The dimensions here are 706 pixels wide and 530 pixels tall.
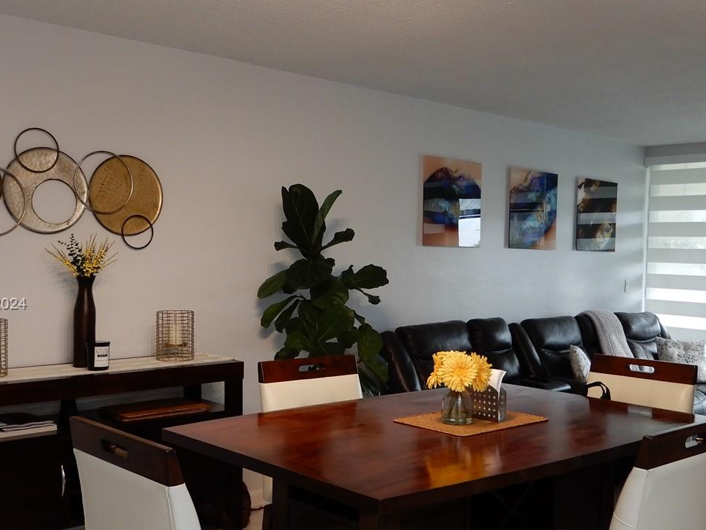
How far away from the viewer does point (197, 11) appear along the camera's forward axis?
3.54m

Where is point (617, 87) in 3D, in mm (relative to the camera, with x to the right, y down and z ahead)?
(1660, -1112, 4908)

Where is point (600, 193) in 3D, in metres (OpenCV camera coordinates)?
(2.23, -0.64, 6.98)

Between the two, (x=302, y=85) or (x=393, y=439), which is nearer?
(x=393, y=439)

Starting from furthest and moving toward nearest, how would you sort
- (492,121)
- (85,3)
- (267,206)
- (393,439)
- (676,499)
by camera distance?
(492,121)
(267,206)
(85,3)
(393,439)
(676,499)

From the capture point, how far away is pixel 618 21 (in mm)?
3580

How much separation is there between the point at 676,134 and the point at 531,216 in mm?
1542

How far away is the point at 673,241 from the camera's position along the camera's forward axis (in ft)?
24.2

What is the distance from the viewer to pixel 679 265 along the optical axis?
7.33 meters

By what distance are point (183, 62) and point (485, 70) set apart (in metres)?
1.69

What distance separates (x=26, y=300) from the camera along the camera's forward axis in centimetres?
367

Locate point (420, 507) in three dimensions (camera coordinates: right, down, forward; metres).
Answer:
(0.17, 0.62, 1.94)

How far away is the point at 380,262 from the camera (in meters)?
5.20

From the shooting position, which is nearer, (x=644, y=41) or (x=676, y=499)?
(x=676, y=499)

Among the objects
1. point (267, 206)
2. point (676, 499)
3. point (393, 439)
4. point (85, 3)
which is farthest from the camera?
point (267, 206)

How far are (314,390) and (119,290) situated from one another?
1.39m

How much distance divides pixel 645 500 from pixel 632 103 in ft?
13.8

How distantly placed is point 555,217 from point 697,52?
258 cm

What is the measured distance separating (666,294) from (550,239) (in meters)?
1.72

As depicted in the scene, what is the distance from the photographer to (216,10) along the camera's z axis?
3.52 meters

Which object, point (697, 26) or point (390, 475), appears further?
point (697, 26)

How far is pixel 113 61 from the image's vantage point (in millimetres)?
3953

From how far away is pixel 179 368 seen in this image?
374cm
